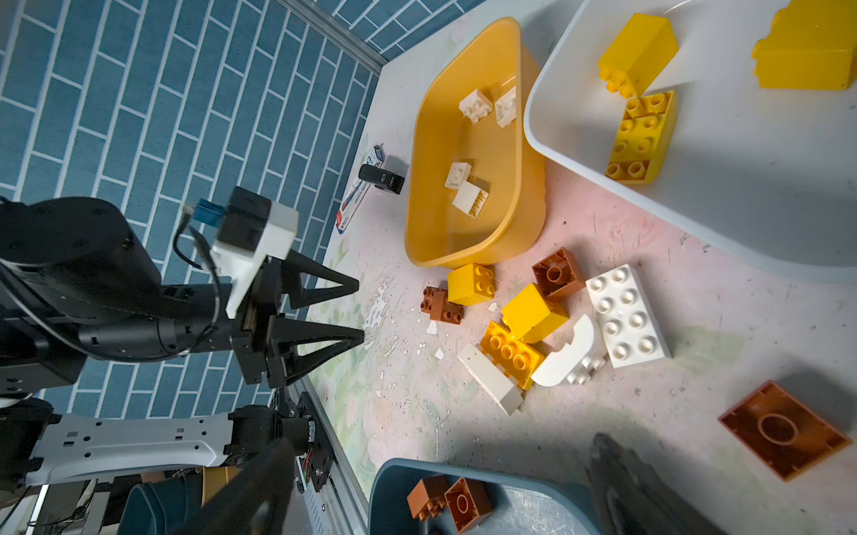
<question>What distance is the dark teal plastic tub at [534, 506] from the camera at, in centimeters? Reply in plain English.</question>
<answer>The distance from the camera to the dark teal plastic tub at [534, 506] is 24.5 centimeters.</answer>
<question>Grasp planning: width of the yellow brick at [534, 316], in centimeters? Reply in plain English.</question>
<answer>The estimated width of the yellow brick at [534, 316] is 4.0 centimeters.</answer>
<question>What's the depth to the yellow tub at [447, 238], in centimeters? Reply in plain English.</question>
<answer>Measured from the camera, the yellow tub at [447, 238] is 39.0 centimeters away.</answer>
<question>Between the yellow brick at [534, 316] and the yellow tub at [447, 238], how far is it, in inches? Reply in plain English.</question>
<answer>Between the yellow tub at [447, 238] and the yellow brick at [534, 316], the distance is 6.8 inches.</answer>
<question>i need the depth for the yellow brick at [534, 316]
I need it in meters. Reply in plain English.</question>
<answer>Along the camera's viewing axis, the yellow brick at [534, 316] is 0.250 meters out.</answer>
